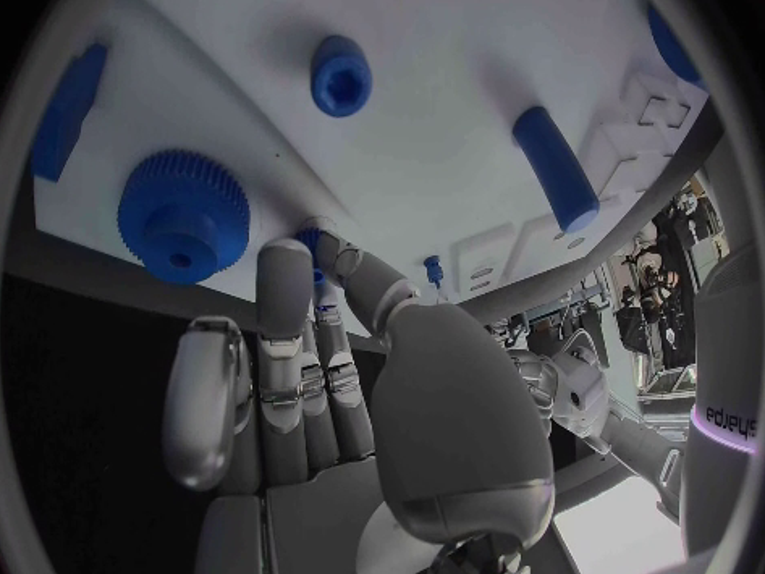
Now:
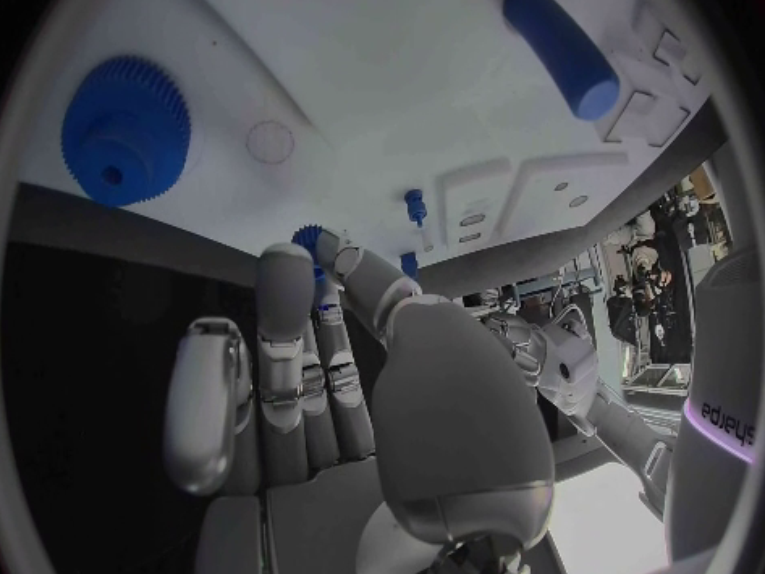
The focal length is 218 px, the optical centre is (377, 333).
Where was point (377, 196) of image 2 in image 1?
[400, 264]
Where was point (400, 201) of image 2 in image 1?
[420, 265]
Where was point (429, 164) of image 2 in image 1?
[445, 236]
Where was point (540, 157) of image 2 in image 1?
[540, 216]
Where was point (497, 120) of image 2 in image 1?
[502, 198]
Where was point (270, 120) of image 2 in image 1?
[318, 215]
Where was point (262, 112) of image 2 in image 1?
[312, 209]
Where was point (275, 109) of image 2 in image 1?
[323, 207]
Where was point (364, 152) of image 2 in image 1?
[393, 235]
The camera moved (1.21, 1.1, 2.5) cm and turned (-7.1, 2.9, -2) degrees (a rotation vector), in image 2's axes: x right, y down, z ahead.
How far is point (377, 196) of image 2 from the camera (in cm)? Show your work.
Same point in image 1: (400, 264)
Lens distortion: too large to triangulate
Depth ≈ 14.0 cm
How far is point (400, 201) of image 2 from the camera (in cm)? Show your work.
Same point in image 1: (420, 265)
Lens distortion: too large to triangulate
Depth ≈ 15.0 cm
